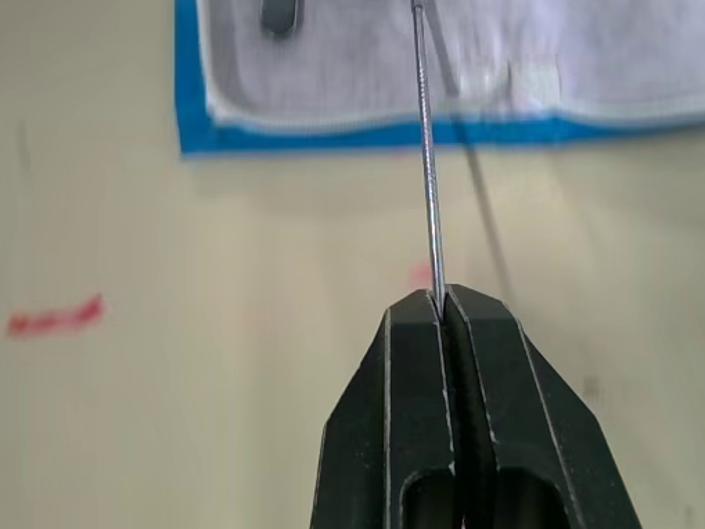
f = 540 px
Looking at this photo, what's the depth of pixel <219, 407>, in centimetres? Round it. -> 14 centimeters, roughly.
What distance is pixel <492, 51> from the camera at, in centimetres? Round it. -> The camera is 15 centimeters from pixel <492, 51>.
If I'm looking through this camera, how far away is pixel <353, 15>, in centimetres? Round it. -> The camera is 15 centimeters from pixel <353, 15>.
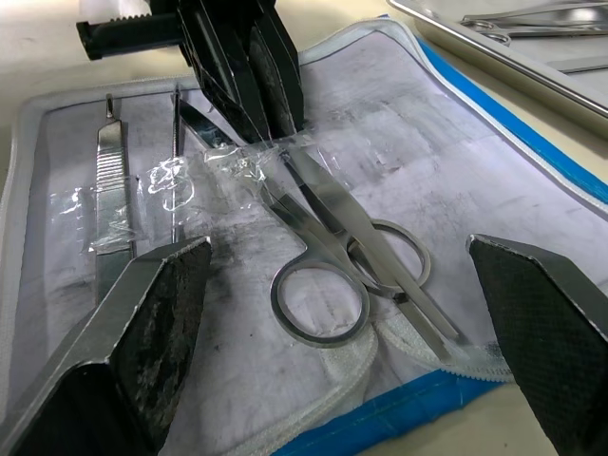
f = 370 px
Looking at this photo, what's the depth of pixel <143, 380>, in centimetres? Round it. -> 6 centimeters, roughly.
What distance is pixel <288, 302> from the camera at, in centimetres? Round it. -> The camera is 10 centimeters from pixel <288, 302>.
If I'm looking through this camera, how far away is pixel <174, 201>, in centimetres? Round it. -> The camera is 12 centimeters from pixel <174, 201>.
